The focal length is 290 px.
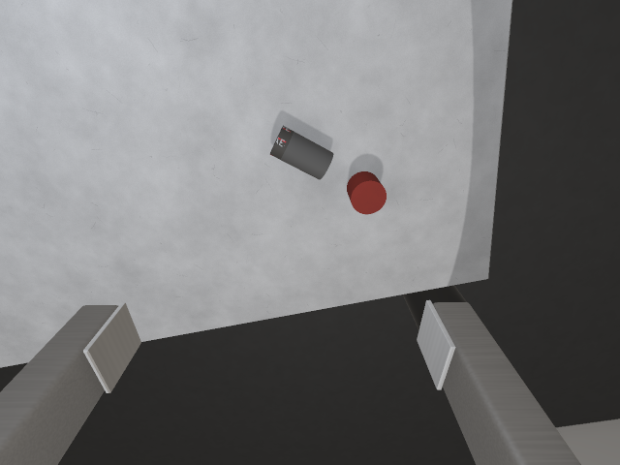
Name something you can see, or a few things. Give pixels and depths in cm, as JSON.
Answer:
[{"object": "cylinder", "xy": [366, 193], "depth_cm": 32.2}, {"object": "battery", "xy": [301, 153], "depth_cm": 30.2}]

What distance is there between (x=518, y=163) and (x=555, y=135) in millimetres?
131

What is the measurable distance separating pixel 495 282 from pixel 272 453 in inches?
67.51

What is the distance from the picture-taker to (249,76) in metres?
0.30

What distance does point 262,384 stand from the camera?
1.56 meters

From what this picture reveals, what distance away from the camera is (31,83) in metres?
0.30

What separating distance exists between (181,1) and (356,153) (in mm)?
220

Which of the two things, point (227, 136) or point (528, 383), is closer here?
point (227, 136)

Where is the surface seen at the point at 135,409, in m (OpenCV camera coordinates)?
(-0.974, 0.985, 1.636)

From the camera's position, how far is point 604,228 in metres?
1.15

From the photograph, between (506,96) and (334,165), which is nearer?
(334,165)

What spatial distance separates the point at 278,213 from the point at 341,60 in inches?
7.12

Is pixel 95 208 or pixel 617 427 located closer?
pixel 95 208

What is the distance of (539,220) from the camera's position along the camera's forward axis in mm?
1126

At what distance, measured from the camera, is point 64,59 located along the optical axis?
287 millimetres

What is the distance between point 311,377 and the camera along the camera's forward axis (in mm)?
1539

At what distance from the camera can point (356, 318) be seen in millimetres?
1347

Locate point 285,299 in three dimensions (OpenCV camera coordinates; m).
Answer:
(-0.037, 0.100, 0.437)
